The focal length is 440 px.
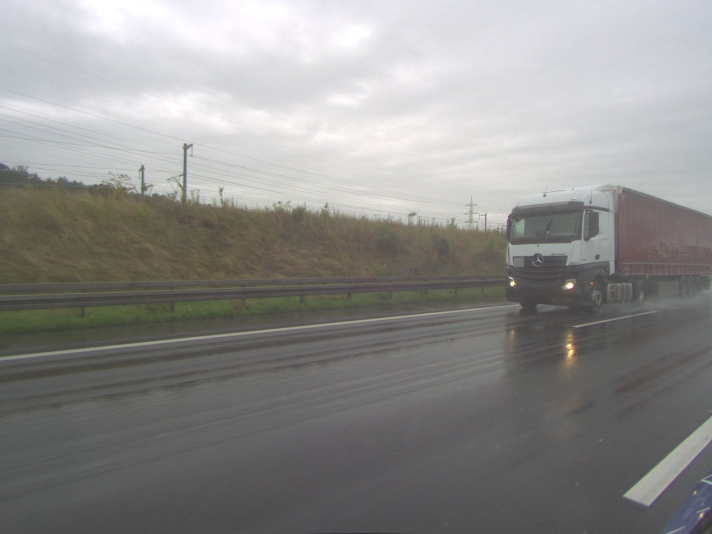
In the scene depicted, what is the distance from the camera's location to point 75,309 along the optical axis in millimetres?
10410

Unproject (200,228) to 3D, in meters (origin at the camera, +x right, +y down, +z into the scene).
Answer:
(-6.43, -1.51, 18.35)

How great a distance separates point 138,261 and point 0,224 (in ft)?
13.3

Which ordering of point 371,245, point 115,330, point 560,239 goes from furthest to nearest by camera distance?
1. point 371,245
2. point 560,239
3. point 115,330

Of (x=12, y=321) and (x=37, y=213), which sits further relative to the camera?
(x=37, y=213)

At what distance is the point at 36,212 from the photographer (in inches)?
602

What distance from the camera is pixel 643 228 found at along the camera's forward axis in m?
15.5

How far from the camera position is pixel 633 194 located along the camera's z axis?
14.9m

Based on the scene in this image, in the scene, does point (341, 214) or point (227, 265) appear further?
point (341, 214)

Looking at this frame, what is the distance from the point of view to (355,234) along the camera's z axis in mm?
23539

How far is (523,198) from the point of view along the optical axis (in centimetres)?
1441

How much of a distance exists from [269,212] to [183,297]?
11.7m

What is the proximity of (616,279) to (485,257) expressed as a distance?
14880 millimetres

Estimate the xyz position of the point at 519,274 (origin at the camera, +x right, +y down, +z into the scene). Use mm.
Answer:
(5281, 235, 14166)

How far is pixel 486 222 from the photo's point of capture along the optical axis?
3469cm

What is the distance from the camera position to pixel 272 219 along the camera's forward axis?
2206 cm

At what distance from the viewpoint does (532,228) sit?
15.2 metres

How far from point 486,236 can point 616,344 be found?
25.6 meters

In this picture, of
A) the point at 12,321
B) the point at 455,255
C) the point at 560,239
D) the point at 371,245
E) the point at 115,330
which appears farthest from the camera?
the point at 455,255

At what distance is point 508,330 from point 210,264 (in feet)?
37.1

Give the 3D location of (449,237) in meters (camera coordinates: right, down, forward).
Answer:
(6.26, -1.88, 29.47)

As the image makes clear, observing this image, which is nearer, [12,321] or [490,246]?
[12,321]

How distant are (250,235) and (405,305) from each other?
7803 millimetres
